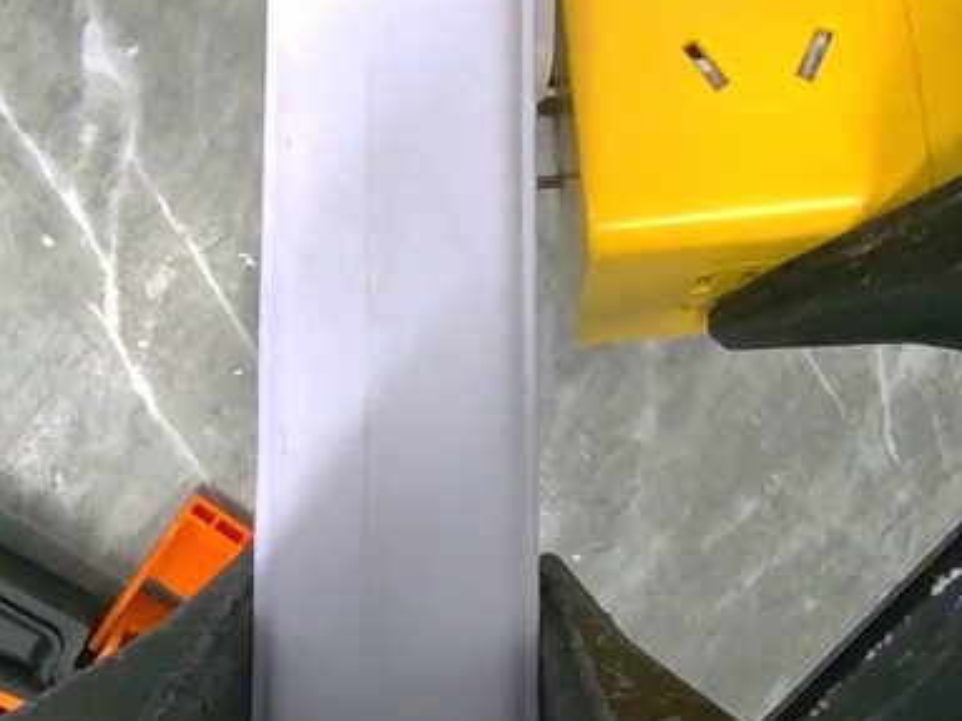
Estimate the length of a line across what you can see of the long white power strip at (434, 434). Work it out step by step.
Actual span ≈ 2.8 cm
Edge pixels: (259, 434), (536, 434)
Span in pixels = 536 - 259 = 277 px
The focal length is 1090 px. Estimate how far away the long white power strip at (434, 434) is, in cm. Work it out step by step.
Distance from the camera = focal length × actual span / span in pixels = 1090 × 2.8 / 277 = 11.0 cm
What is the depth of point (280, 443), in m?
0.111
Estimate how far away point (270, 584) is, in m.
0.109
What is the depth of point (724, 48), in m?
0.134
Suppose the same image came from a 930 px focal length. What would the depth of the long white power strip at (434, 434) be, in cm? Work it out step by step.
Distance from the camera = focal length × actual span / span in pixels = 930 × 2.8 / 277 = 9.4 cm
